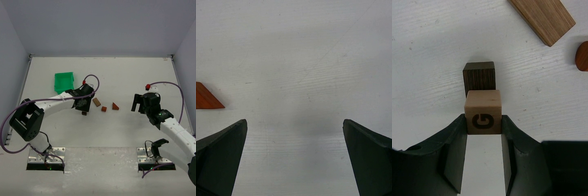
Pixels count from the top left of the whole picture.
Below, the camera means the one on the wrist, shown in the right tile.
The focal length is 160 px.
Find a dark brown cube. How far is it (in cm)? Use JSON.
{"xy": [478, 76], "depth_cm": 14.6}
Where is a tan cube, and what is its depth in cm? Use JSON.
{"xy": [483, 112], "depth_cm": 13.0}
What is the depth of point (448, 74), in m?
0.175
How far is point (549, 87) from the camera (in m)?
0.185
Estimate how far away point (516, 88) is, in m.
0.184
